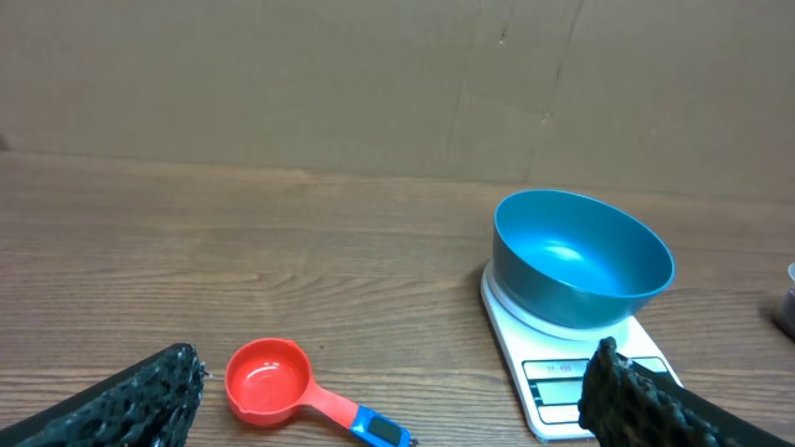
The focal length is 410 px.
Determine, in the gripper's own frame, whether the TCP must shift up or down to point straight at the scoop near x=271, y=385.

down

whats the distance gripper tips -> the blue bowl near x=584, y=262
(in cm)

about 40.9 centimetres

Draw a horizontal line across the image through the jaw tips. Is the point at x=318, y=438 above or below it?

below

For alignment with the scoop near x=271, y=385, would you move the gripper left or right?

left

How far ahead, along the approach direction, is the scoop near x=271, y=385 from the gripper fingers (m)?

about 0.162 metres

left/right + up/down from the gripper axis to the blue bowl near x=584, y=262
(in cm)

right: 20.6 centimetres, down: 16.2 centimetres

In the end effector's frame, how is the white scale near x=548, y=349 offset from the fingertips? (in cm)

right: 13.7 centimetres, down: 19.2 centimetres, forward: 20.9 centimetres

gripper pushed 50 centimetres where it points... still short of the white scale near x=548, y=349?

nope

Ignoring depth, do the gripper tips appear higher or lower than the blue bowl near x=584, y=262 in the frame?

lower

